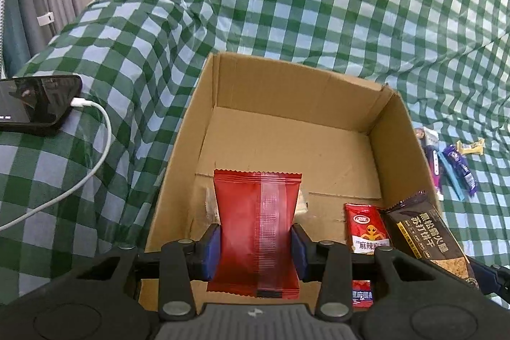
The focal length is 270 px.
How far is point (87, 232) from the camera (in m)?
0.225
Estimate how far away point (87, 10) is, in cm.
32.6
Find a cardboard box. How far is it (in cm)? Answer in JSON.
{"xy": [256, 113], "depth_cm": 40.7}
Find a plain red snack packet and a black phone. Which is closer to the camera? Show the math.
Plain red snack packet: at (256, 203), depth ≈ 14.8 cm
Black phone: at (33, 105), depth ≈ 19.2 cm
Depths: 14.8 < 19.2
Answer: plain red snack packet
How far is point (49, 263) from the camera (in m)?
0.168
